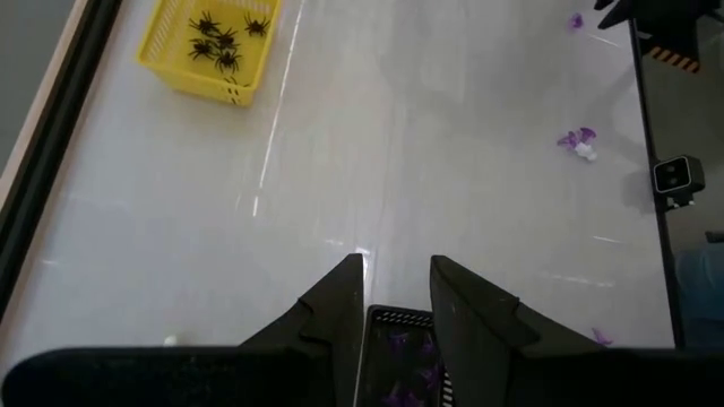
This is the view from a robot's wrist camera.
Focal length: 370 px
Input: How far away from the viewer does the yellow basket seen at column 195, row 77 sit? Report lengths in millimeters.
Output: 349 mm
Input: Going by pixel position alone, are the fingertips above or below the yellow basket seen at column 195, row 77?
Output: below
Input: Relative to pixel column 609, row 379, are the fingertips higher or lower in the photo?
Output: higher
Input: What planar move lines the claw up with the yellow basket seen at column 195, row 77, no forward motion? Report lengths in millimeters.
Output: 174 mm left, 54 mm up
